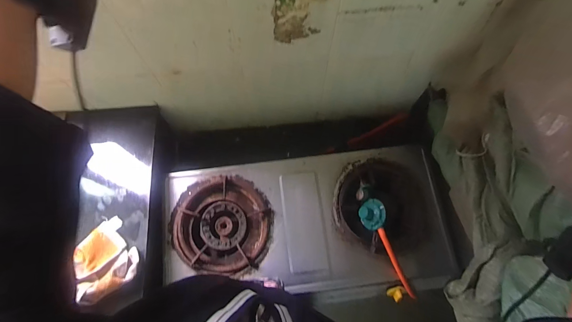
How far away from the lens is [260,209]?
728 millimetres

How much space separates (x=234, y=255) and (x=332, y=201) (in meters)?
0.29

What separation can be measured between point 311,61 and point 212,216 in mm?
450

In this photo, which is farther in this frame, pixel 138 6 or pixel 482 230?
pixel 482 230

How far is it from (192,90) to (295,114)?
312 mm

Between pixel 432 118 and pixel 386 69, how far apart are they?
0.542 feet

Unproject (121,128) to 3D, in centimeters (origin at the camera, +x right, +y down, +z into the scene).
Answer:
(-41.7, -8.4, 72.5)

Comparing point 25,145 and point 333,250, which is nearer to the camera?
point 25,145

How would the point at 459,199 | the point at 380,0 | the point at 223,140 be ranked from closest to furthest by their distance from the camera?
the point at 380,0 < the point at 459,199 < the point at 223,140

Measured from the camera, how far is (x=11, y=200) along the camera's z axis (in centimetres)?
21.0

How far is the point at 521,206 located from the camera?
0.48 metres

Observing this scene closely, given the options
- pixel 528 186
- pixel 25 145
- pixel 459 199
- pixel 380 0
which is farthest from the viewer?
pixel 459 199

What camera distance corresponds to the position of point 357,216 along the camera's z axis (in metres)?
0.71

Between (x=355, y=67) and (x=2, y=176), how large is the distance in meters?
0.64

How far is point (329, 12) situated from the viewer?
53.0 cm

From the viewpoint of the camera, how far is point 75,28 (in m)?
0.27

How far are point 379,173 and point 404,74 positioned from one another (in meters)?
0.26

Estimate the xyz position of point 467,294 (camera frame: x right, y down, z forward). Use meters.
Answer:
(0.350, 0.259, 0.552)

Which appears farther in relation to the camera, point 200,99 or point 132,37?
point 200,99

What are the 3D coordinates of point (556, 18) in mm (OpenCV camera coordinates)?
(378, -200, 400)

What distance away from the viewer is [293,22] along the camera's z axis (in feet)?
1.77

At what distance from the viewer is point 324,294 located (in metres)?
0.70

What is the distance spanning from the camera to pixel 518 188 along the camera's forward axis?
19.25 inches
